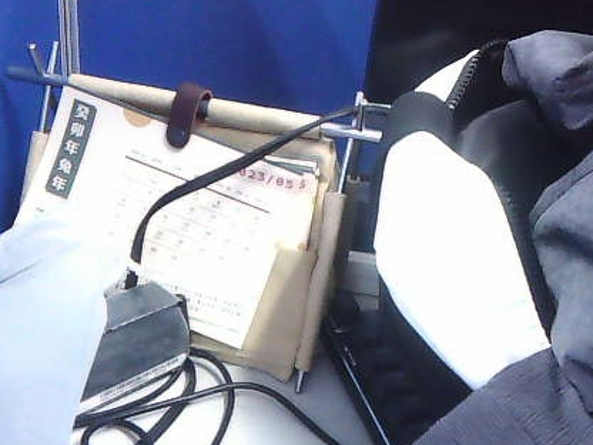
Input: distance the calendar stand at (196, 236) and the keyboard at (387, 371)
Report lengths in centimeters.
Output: The distance is about 14.1 centimeters.
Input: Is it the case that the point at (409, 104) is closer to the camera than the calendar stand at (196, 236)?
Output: yes
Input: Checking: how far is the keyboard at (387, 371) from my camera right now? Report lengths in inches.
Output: The camera is 13.7 inches from the keyboard at (387, 371).
